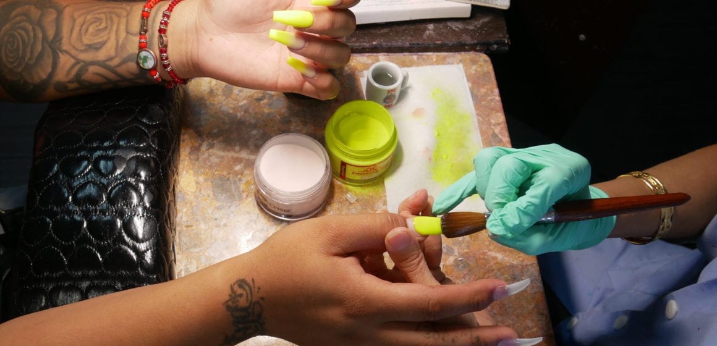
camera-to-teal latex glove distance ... 368 mm.
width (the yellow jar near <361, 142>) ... 62 mm.
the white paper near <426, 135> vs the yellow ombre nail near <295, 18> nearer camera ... The yellow ombre nail.
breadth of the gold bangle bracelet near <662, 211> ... 53 mm.
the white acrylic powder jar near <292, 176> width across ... 64 mm.
